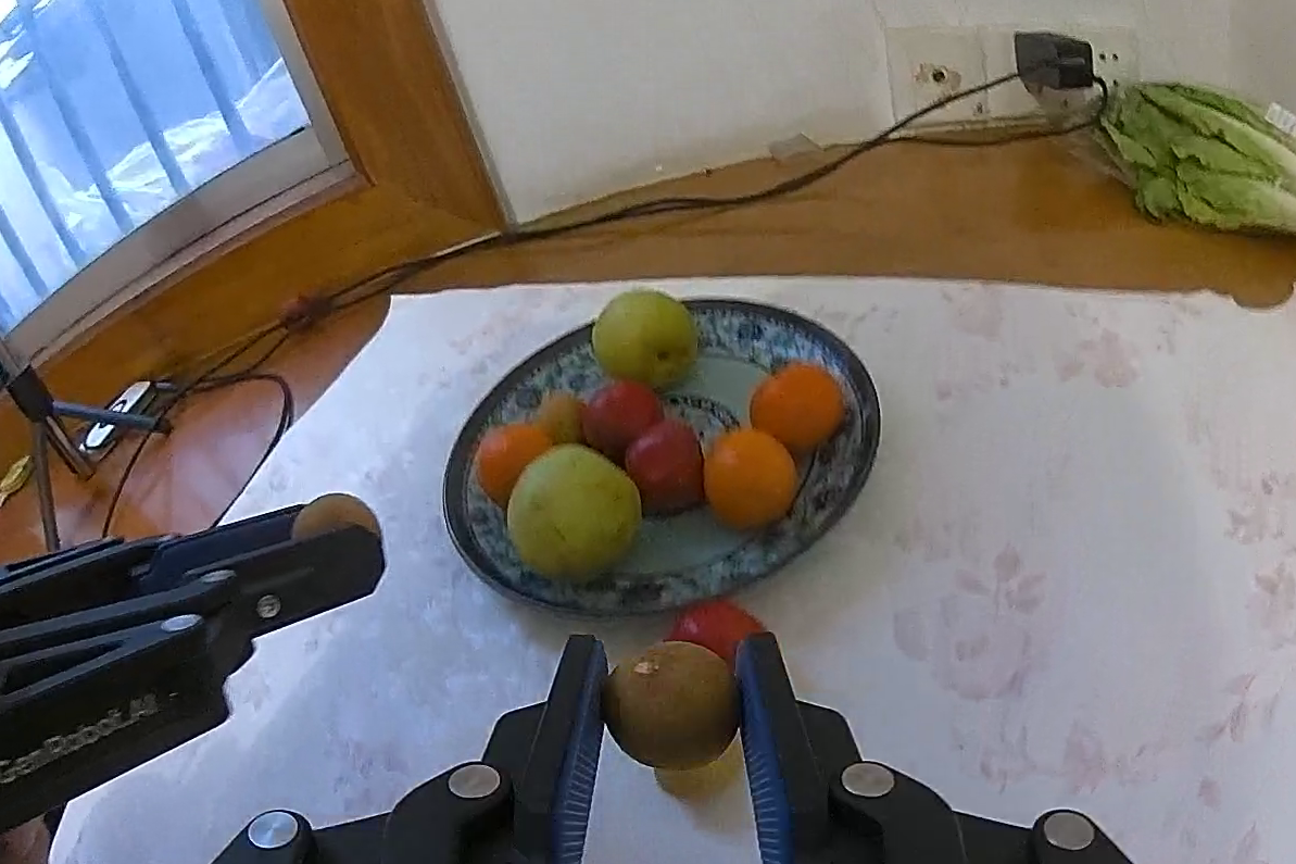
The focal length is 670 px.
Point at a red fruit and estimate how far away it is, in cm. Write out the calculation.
Pixel: (664, 461)
Edges: (650, 429), (687, 507)
Span in the image = √((687 - 650)² + (507 - 429)²) = 86 px
Actual span ≈ 3.1 cm
Depth = focal length × actual span / span in the image = 670 × 3.1 / 86 = 24.2 cm
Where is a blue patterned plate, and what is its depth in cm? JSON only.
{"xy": [682, 559], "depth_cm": 23.2}
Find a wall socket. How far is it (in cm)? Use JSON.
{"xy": [935, 63], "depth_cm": 44.2}
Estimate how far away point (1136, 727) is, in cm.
15.6
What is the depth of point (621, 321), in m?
0.28
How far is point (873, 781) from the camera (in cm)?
7.7
